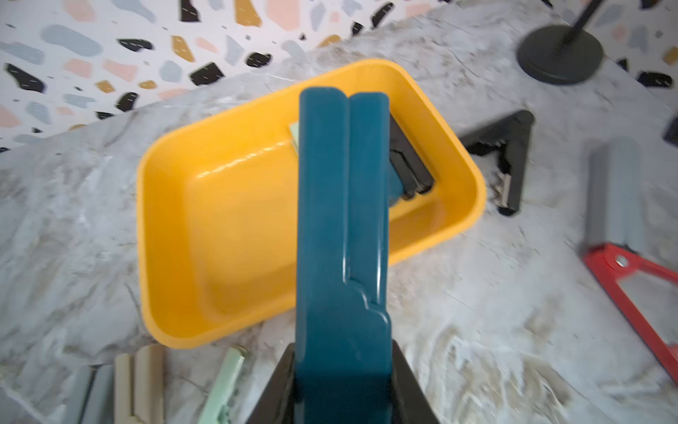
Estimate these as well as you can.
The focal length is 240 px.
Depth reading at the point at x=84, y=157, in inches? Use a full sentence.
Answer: From where the picture was taken, the point at x=84, y=157 is about 15.5 inches away.
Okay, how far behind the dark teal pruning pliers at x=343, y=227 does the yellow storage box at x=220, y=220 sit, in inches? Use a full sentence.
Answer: The distance from the camera to the yellow storage box at x=220, y=220 exceeds that to the dark teal pruning pliers at x=343, y=227 by 9.6 inches.
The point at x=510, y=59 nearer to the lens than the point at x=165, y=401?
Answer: Nope.
